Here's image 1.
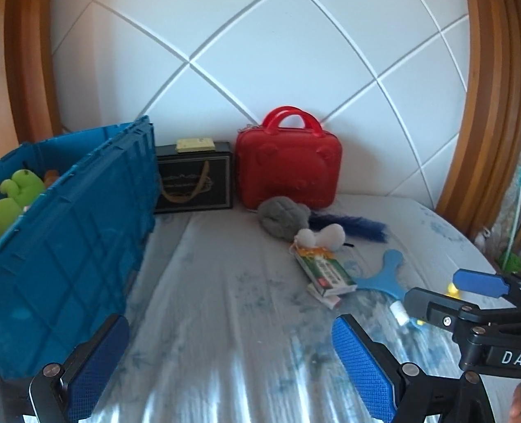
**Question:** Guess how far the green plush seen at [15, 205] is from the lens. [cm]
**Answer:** The depth is 33.4 centimetres.

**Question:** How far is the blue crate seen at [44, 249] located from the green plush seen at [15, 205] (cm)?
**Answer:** My estimate is 34.4 centimetres.

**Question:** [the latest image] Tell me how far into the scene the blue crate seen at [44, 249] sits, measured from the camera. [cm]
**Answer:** The depth is 16.8 centimetres.

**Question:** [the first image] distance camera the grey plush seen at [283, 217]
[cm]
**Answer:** About 62.6 centimetres.

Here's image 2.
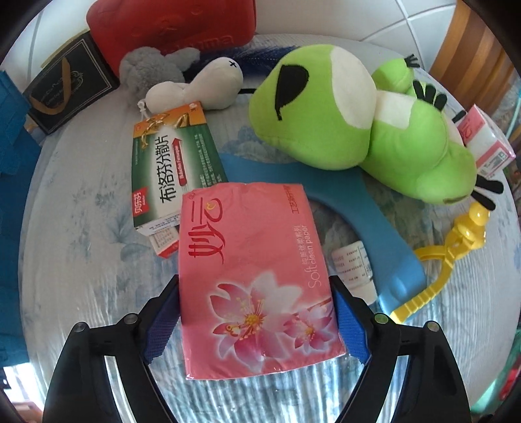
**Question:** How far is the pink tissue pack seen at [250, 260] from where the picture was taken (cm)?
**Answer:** Looks like 10.0 centimetres.

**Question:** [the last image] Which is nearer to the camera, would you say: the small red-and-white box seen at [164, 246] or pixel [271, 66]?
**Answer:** The small red-and-white box seen at [164, 246] is nearer.

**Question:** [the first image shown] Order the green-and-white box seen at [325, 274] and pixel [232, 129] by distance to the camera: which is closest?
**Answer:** Should be the green-and-white box seen at [325, 274].

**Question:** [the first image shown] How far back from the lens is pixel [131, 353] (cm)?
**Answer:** Roughly 34.0 centimetres from the viewpoint.

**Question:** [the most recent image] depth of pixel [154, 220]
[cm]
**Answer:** Depth: 14.5 centimetres.

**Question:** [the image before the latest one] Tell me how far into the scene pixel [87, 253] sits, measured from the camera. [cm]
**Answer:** Somewhere near 24.9 centimetres.

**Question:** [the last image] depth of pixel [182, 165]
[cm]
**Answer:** 16.4 centimetres or so.

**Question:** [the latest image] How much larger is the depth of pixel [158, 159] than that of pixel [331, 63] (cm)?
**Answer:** About 7.1 centimetres further away.

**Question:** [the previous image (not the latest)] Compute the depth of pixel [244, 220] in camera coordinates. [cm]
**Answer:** That's 71.7 centimetres.

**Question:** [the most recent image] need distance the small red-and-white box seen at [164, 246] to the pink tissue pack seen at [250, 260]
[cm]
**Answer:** The distance is about 9.4 centimetres.

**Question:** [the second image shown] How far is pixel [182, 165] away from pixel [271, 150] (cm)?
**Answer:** ~9.2 centimetres

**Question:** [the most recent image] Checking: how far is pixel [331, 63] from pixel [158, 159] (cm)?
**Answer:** About 16.7 centimetres apart.

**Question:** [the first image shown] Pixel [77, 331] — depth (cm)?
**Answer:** Pixel [77, 331] sits about 20.5 centimetres away.

